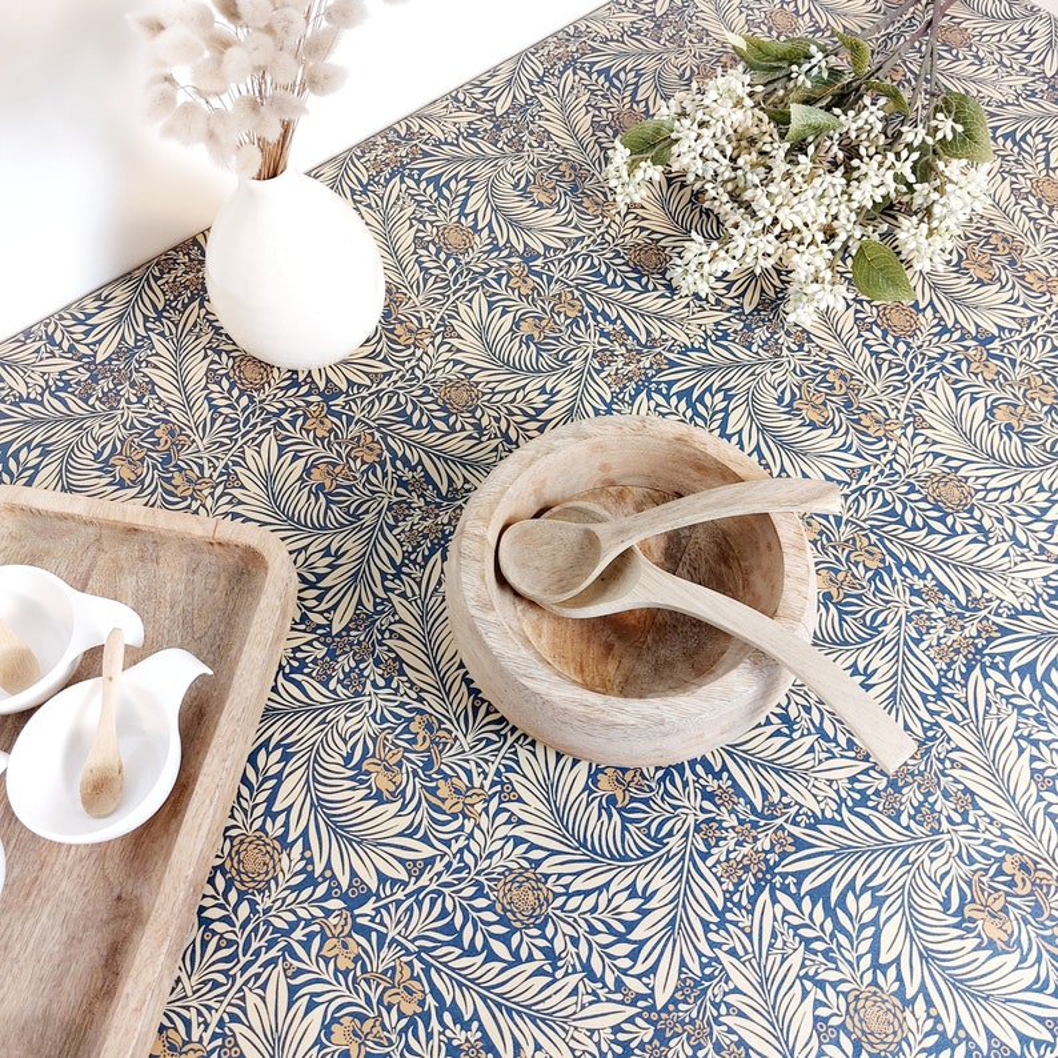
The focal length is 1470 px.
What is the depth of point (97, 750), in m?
0.931
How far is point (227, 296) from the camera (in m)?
1.090
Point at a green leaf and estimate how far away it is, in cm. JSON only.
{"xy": [772, 52], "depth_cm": 129.1}
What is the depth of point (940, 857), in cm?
103.5
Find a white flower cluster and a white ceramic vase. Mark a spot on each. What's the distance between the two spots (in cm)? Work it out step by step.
White flower cluster: at (800, 192), depth ≈ 121.2 cm
White ceramic vase: at (293, 271), depth ≈ 107.0 cm
Gap across the image ≈ 40.5 cm
Depth gap = 121.2 - 107.0 = 14.2 cm
Distance = √(gap across the image² + depth gap²) = √(40.5² + 14.2²) = 42.9 cm
